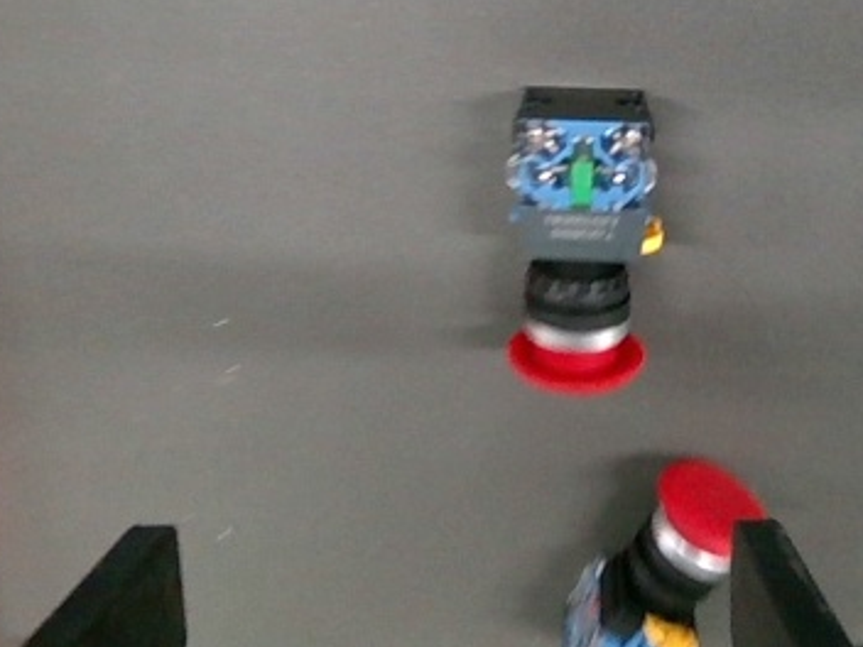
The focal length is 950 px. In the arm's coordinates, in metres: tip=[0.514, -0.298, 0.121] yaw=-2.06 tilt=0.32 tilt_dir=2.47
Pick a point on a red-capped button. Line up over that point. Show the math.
Red-capped button: pixel (704, 498)
Spot straight below the gripper: (510, 264)
Error right in the picture ~ 0.060 m
Error up in the picture ~ -0.072 m
Picture right, in the arm's axes = (cos(yaw), sin(yaw)) = (cos(-2.06), sin(-2.06)) = (-0.470, -0.883)
Picture up, in the arm's axes = (-sin(yaw), cos(yaw)) = (0.883, -0.470)
Move = error right * picture right + error up * picture up = 0.060 * (-0.470, -0.883) + (-0.072) * (0.883, -0.470) = (-0.092, -0.019) m
New position = tip + move = (0.514, -0.298) + (-0.092, -0.019) = (0.422, -0.317) m
Distance to move = sqrt((-0.092)**2 + (-0.019)**2) = 0.094 m
Lined up to begin with (within 0.02 m)? 0.094 >= 0.02, so no
